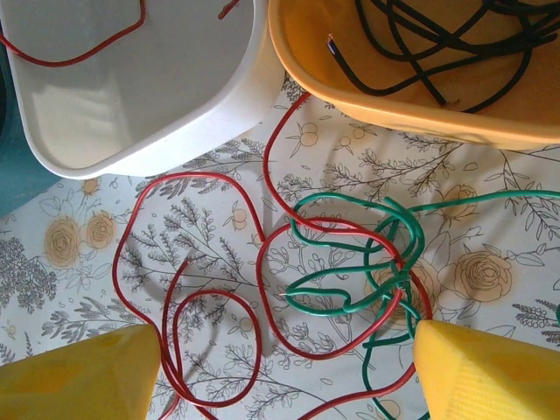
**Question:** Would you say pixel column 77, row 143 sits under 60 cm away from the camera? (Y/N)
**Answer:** Y.

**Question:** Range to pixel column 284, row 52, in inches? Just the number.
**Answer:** 5.8

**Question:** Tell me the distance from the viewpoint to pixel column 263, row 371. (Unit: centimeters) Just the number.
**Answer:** 21.0

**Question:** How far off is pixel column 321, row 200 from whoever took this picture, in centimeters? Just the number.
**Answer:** 20.6

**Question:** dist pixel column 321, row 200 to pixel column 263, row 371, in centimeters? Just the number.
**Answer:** 11.1

